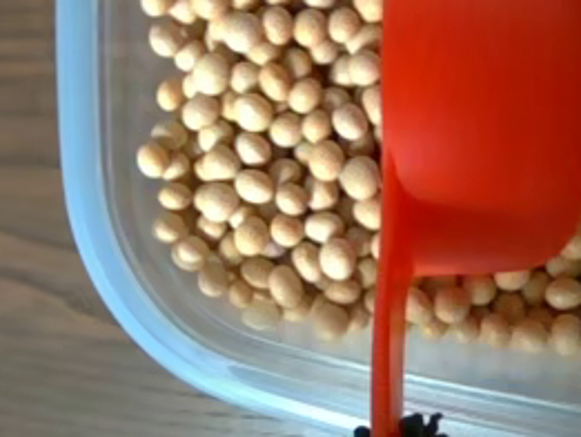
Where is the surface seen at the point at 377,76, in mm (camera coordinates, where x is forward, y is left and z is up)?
(125, -15, 24)

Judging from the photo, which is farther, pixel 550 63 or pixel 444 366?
pixel 444 366

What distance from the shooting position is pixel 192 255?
0.451 ft

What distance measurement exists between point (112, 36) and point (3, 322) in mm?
147

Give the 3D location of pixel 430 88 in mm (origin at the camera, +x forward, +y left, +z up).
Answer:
(95, -19, 17)

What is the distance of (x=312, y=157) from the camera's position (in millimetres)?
132

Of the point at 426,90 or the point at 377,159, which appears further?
the point at 377,159

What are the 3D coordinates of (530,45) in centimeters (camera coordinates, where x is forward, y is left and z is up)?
(9.4, -3.2, 2.3)

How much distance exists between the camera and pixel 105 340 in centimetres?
23.1

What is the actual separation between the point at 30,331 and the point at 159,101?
13.5 cm

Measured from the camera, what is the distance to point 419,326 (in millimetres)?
130

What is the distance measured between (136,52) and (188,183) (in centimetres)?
2.5

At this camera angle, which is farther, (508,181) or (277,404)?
(277,404)

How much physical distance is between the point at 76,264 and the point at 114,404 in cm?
4.6

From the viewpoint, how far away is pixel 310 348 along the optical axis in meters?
0.131

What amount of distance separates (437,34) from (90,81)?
0.064 m

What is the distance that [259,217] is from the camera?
5.41 inches

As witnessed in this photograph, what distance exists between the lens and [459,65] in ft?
0.311

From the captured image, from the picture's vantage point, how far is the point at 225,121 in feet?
0.449

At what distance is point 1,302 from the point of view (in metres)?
0.246

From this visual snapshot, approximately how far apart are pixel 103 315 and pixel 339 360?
4.75 inches
